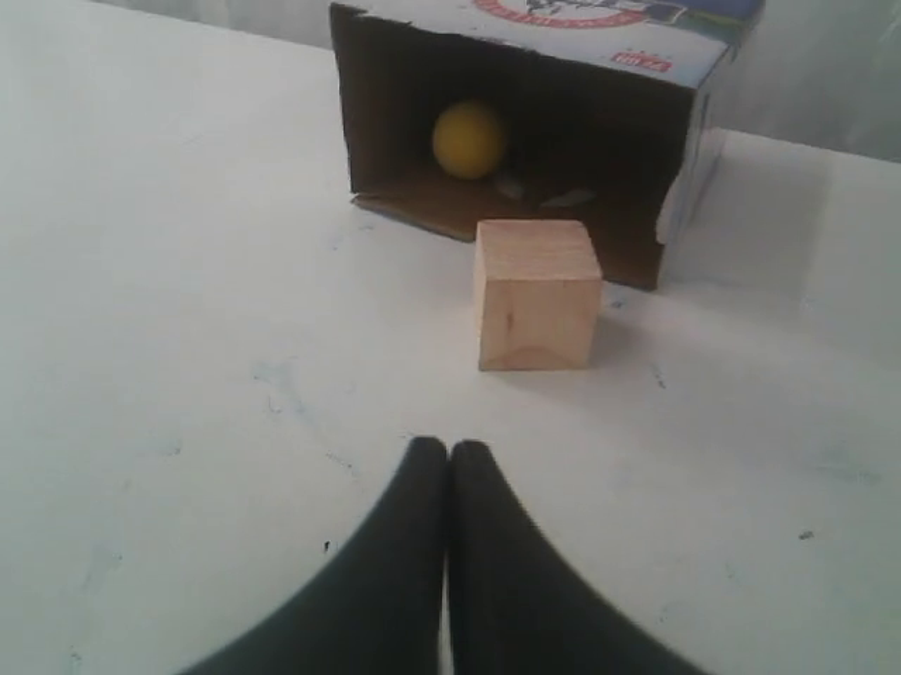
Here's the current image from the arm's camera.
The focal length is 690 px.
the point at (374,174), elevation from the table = 17 mm
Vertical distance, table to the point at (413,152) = 16 mm
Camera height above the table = 261 mm
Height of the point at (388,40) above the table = 110 mm
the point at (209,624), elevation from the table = 0 mm
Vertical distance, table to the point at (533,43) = 133 mm
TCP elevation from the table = 162 mm
